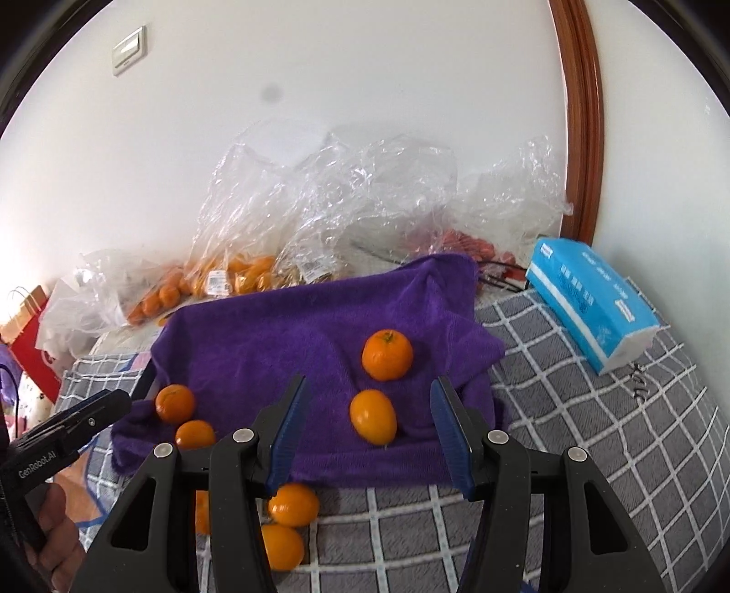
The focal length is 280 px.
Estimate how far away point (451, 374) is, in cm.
20.1
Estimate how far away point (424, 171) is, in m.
0.245
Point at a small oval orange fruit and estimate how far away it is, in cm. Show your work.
Pixel: (373, 421)
Edge pixels: (353, 427), (394, 409)
Size in pixels = sqrt((394 - 353)**2 + (427 - 409)**2) = 45 px
Real size ~ 3.1 cm
Distance from the camera = focal length * real size / size in pixels = 280 * 3.1 / 45 = 19.3 cm
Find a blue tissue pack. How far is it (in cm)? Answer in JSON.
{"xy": [612, 324], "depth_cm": 17.2}
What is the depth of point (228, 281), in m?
0.360
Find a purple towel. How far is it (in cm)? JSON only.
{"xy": [237, 351], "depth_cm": 28.7}
